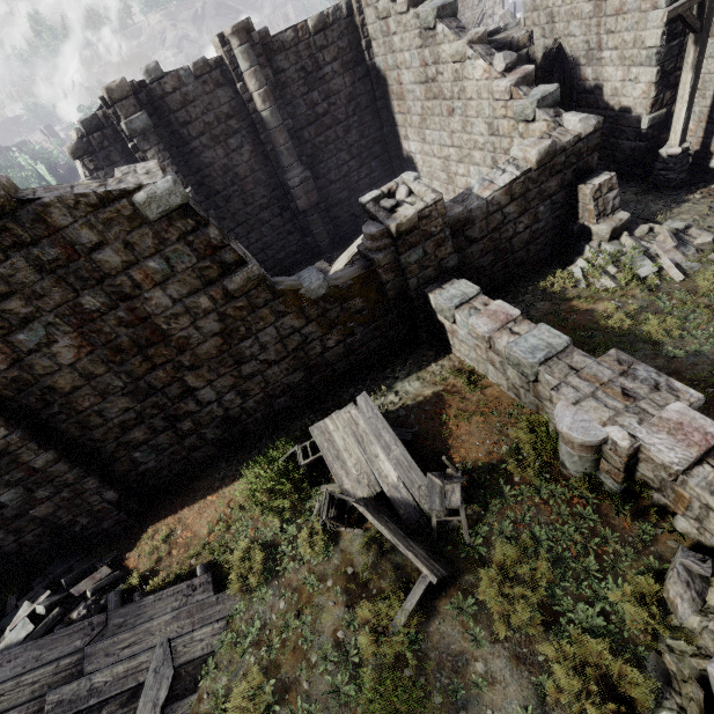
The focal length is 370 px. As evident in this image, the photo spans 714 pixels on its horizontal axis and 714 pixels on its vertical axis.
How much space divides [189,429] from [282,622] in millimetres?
4564

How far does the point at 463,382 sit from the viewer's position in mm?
8303

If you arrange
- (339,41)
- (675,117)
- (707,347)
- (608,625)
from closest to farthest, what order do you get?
(608,625) < (707,347) < (675,117) < (339,41)

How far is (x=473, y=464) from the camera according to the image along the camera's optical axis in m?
6.79

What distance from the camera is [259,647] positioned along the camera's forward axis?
583cm

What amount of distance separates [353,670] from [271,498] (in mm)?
3404

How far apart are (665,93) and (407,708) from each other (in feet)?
53.0

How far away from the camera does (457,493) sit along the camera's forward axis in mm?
5959

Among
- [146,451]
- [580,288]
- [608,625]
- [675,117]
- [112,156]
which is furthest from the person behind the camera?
[112,156]

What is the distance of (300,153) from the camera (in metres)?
14.8

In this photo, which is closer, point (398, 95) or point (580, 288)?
point (580, 288)

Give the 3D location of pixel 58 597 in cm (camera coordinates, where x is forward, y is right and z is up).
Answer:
(719, -584, -470)

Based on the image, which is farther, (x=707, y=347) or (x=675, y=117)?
(x=675, y=117)

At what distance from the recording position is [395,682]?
188 inches

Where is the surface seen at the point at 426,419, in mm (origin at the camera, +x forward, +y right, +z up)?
(7984, 1489, -1345)

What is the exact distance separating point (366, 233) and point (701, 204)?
9740mm

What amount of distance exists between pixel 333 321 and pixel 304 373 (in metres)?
1.51

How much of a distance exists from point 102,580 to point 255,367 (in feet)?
17.1

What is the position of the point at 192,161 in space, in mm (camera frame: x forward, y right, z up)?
(13726, -6128, 7282)

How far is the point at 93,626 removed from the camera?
603cm

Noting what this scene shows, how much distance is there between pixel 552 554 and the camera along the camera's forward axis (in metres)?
5.31

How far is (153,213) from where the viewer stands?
19.9 ft

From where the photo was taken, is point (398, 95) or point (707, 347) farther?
point (398, 95)
